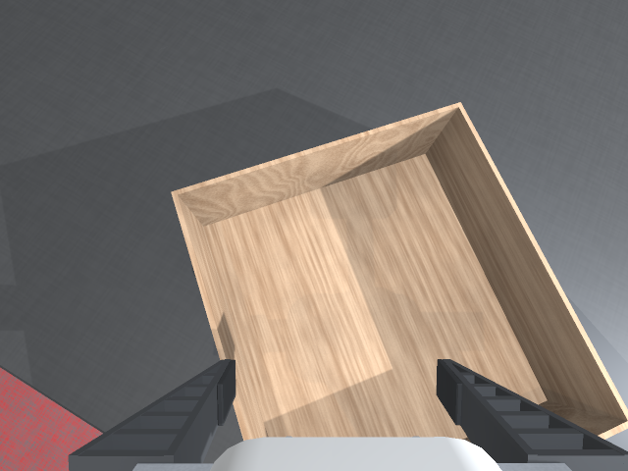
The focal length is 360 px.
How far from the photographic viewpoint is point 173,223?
27.0 centimetres

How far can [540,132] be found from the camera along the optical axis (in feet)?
1.01

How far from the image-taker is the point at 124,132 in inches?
11.33

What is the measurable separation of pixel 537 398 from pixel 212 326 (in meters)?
0.22

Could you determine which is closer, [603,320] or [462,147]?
[462,147]

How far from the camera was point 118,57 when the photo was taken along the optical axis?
306 millimetres

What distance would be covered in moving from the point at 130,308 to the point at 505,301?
263 millimetres

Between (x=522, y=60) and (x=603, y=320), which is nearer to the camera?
(x=603, y=320)

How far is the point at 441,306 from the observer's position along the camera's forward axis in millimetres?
260

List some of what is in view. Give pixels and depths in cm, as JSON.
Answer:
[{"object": "bin", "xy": [384, 287], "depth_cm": 26.2}]

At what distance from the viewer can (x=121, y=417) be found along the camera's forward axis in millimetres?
233

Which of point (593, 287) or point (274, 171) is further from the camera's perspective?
point (593, 287)

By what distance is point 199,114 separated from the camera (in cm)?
29.6

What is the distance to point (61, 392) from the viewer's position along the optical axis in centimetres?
23.6

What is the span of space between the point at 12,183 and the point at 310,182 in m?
0.22

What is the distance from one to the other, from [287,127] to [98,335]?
20.6 cm

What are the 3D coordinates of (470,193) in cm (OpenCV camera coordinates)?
(10.9, -2.9, 25.2)

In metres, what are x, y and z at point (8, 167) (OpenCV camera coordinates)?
(-0.233, -0.052, 0.275)
